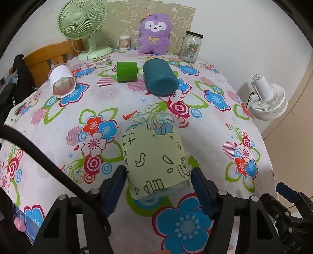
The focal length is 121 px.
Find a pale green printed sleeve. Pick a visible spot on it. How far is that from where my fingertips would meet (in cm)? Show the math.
Where the fingertips would meet: at (157, 167), depth: about 13.1 cm
Pale green printed sleeve: at (154, 154), depth: about 10.0 cm
Forward = object depth - fingertip depth = 10.0 - 13.1 = -3.1 cm
Right of the fingertips: about -0.2 cm
Down from the fingertips: about -2.0 cm
Total distance = sqrt(forward^2 + right^2 + down^2) = sqrt((-3.1)^2 + (-0.2)^2 + (-2.0)^2) = 3.7 cm
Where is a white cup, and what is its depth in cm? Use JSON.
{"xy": [61, 82], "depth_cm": 18.6}
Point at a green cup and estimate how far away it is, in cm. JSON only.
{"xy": [126, 71], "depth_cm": 23.7}
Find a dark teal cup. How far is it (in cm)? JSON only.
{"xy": [160, 78], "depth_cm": 21.1}
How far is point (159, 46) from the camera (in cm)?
40.1
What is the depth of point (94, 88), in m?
0.244
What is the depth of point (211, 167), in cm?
16.6
